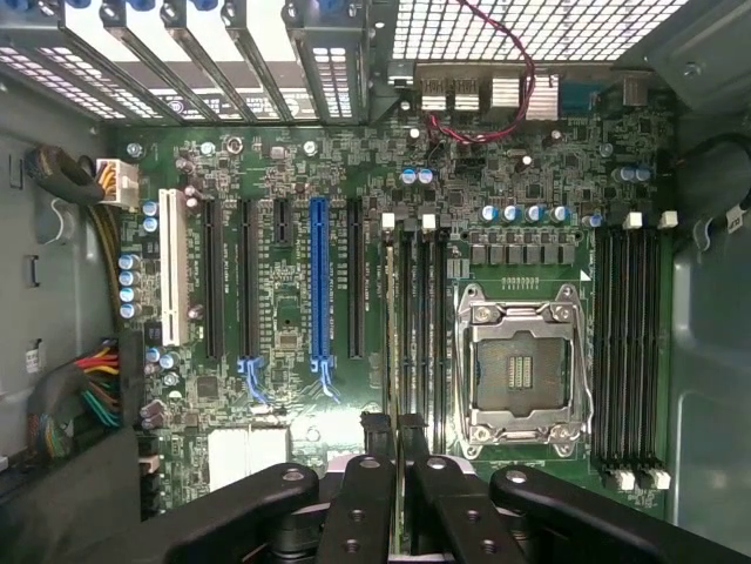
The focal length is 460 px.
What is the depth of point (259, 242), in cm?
26.6
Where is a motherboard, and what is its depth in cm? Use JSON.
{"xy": [326, 276], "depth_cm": 26.2}
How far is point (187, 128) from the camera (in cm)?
26.2
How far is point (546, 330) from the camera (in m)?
0.26
